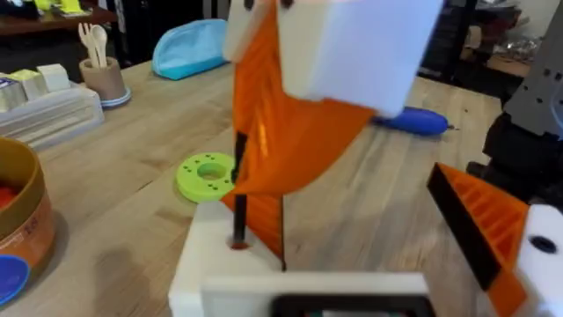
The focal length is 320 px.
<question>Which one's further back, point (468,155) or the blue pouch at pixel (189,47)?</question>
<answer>the blue pouch at pixel (189,47)</answer>
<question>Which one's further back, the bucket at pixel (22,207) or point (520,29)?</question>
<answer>point (520,29)</answer>
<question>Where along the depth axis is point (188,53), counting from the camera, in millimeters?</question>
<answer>689 mm</answer>
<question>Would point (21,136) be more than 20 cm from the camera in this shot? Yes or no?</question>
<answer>yes</answer>
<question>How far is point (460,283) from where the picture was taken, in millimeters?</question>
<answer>346 mm</answer>
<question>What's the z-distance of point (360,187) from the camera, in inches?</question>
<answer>18.0 in</answer>
